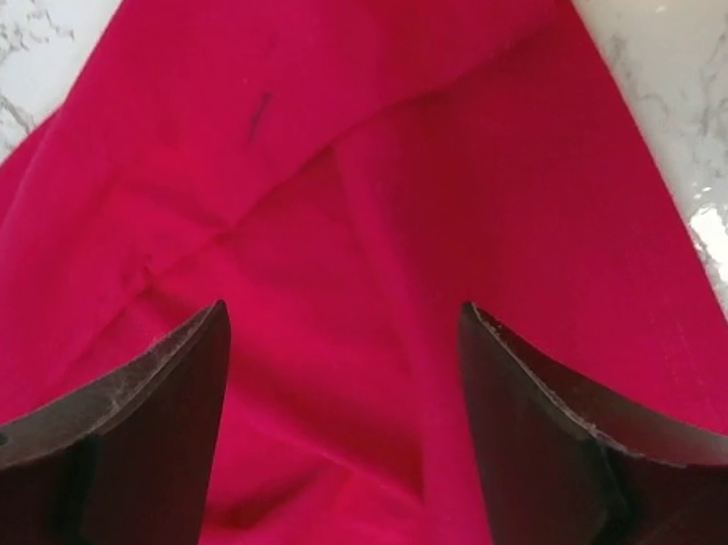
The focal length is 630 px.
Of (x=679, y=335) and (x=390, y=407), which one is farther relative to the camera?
(x=390, y=407)

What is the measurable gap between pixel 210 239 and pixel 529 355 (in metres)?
0.168

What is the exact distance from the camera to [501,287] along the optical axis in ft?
0.690

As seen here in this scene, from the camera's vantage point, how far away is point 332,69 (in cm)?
21.1

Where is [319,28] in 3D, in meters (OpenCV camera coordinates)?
(-0.015, -0.084, 0.210)

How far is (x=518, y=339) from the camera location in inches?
4.78

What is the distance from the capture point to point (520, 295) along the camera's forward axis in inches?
8.26

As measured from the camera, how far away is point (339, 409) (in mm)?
238

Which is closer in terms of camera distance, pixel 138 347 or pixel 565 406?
pixel 565 406

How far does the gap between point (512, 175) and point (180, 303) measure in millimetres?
145

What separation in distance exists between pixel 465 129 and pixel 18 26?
0.224 meters

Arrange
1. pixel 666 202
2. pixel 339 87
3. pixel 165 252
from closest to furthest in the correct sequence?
pixel 666 202 → pixel 339 87 → pixel 165 252

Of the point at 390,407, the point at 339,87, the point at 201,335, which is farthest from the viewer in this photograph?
the point at 390,407

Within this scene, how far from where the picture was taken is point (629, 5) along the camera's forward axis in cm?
18.8

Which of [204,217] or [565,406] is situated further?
[204,217]

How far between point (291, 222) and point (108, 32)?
106mm

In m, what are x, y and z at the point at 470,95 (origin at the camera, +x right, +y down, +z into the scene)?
(0.035, -0.058, 0.203)

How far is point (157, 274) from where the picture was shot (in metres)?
0.262

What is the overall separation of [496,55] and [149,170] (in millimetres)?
143

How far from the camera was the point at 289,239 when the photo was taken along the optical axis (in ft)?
0.786

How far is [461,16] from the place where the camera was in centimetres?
19.6

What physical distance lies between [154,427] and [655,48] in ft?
0.580

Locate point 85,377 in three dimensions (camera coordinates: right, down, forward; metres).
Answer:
(-0.128, 0.048, 0.287)
